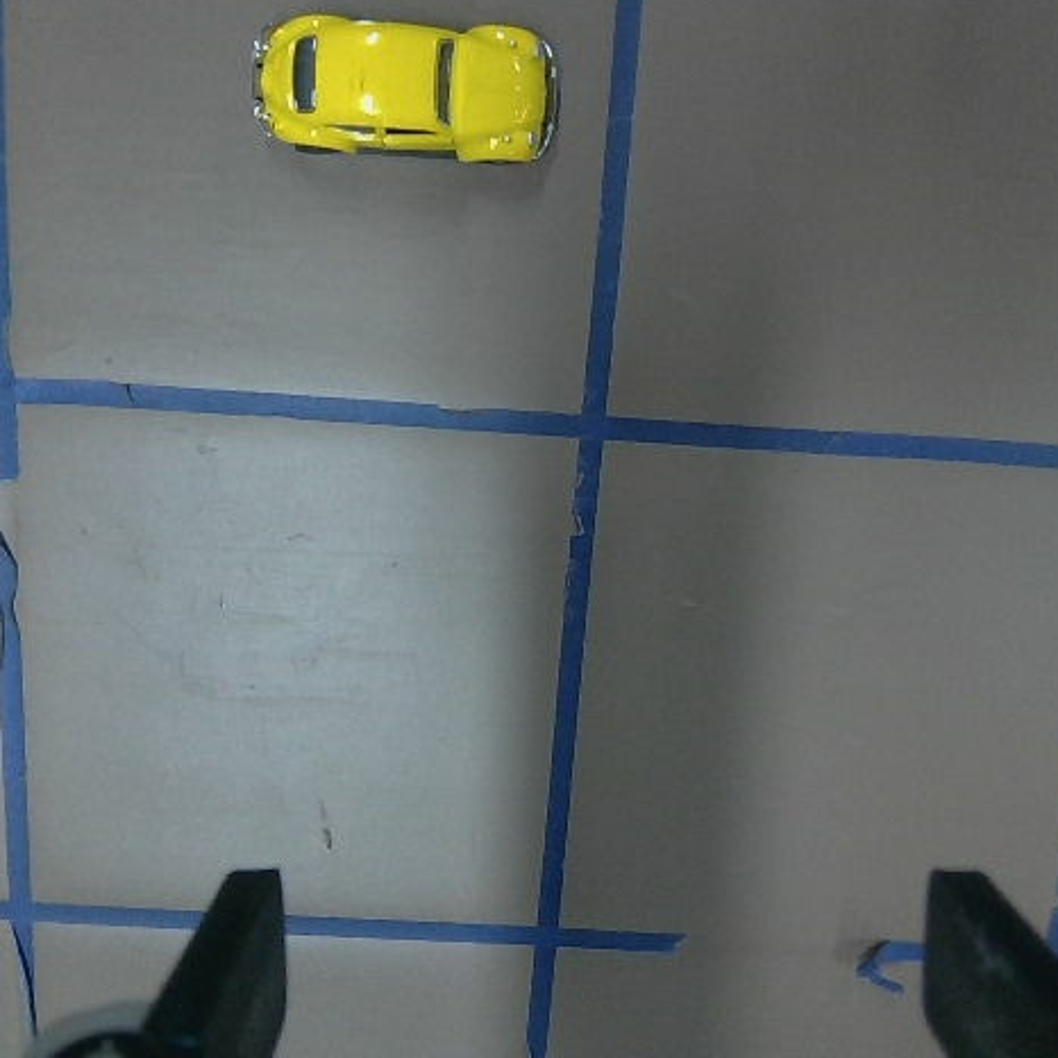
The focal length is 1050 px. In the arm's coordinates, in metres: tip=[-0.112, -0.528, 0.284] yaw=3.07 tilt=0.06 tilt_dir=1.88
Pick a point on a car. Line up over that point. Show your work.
Car: pixel (339, 82)
Spot straight below the gripper: (532, 534)
Gap right in the picture ≈ -0.068 m
Gap up in the picture ≈ 0.174 m
Picture right, in the arm's axes = (cos(yaw), sin(yaw)) = (cos(3.07), sin(3.07)) = (-0.997, 0.072)
Picture up, in the arm's axes = (-sin(yaw), cos(yaw)) = (-0.072, -0.997)
Move = gap right × picture right + gap up × picture up = -0.068 × (-0.997, 0.072) + 0.174 × (-0.072, -0.997) = (0.055, -0.178) m
Goal = tip + move = (-0.112, -0.528) + (0.055, -0.178) = (-0.057, -0.706) m
Distance to move = √(0.055² + (-0.178)²) = 0.186 m
Lined up to begin with (within 0.02 m)? 0.186 ≥ 0.02, so no
